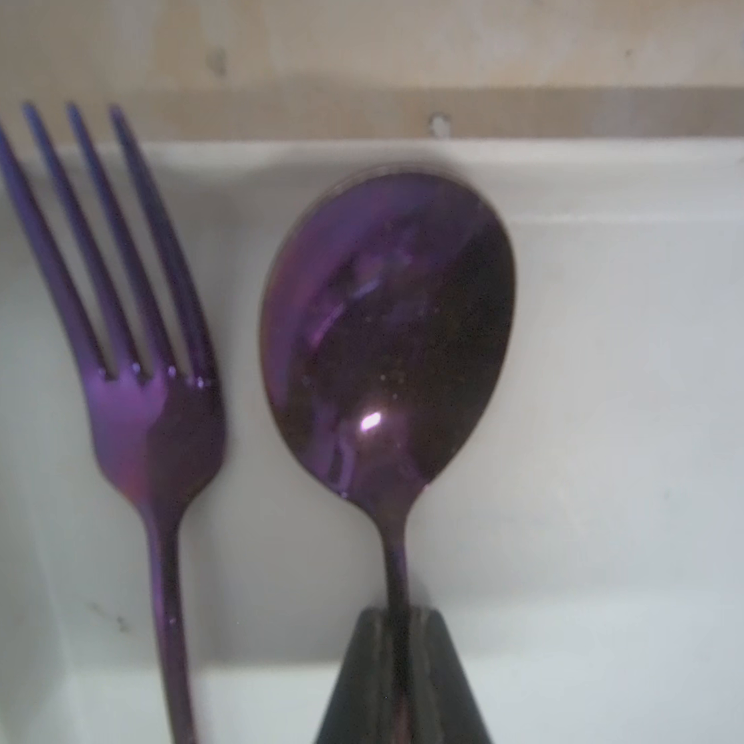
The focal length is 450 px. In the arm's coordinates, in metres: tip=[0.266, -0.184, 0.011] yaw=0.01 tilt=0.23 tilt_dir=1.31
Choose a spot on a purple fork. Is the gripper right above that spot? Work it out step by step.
Purple fork: pixel (147, 388)
Going straight down, the gripper lands at: (384, 618)
Error right in the image ≈ -0.038 m
Error up in the image ≈ 0.050 m
Image right, in the arm's axes = (cos(yaw), sin(yaw)) = (cos(0.01), sin(0.01)) = (1.000, 0.010)
Image up, in the arm's axes = (-sin(yaw), cos(yaw)) = (-0.010, 1.000)
Move = error right · image right + error up · image up = -0.038 · (1.000, 0.010) + 0.050 · (-0.010, 1.000) = (-0.038, 0.050) m
New position = tip + move = (0.266, -0.184) + (-0.038, 0.050) = (0.228, -0.134) m
Length of the move = √((-0.038)² + 0.050²) = 0.063 m
Lined up (within 0.02 m)? 0.063 ≥ 0.02, so no
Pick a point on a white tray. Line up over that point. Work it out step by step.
White tray: pixel (702, 429)
Going straight down, the gripper lands at: (384, 618)
Error right in the image ≈ 0.060 m
Error up in the image ≈ 0.039 m
Image right, in the arm's axes = (cos(yaw), sin(yaw)) = (cos(0.01), sin(0.01)) = (1.000, 0.010)
Image up, in the arm's axes = (-sin(yaw), cos(yaw)) = (-0.010, 1.000)
Move = error right · image right + error up · image up = 0.060 · (1.000, 0.010) + 0.039 · (-0.010, 1.000) = (0.060, 0.040) m
New position = tip + move = (0.266, -0.184) + (0.060, 0.040) = (0.326, -0.144) m
Length of the move = √(0.060² + 0.040²) = 0.072 m
Lined up before the move (within 0.02 m)? 0.072 ≥ 0.02, so no
